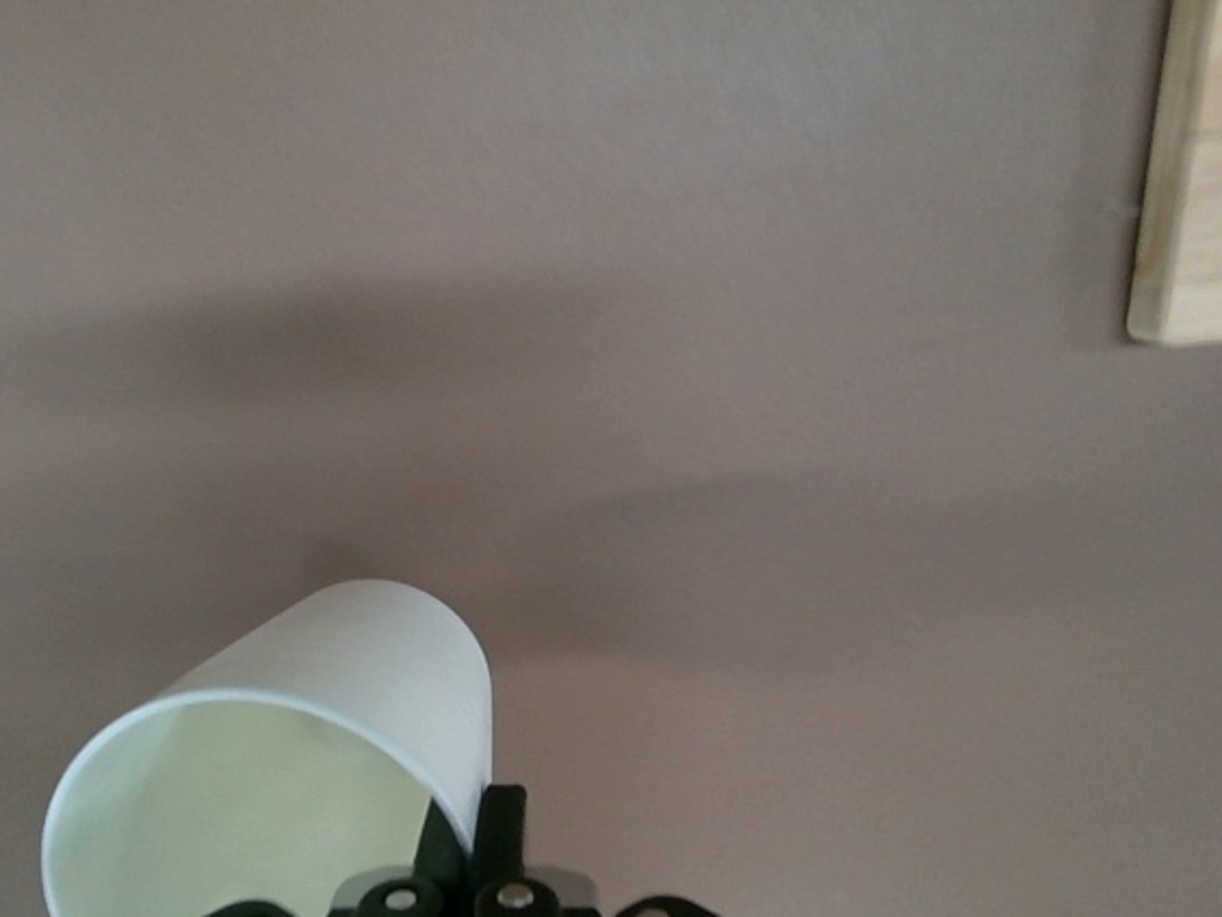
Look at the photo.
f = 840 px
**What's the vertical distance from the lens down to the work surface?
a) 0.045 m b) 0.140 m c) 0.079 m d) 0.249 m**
d

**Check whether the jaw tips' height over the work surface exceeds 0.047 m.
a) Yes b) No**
a

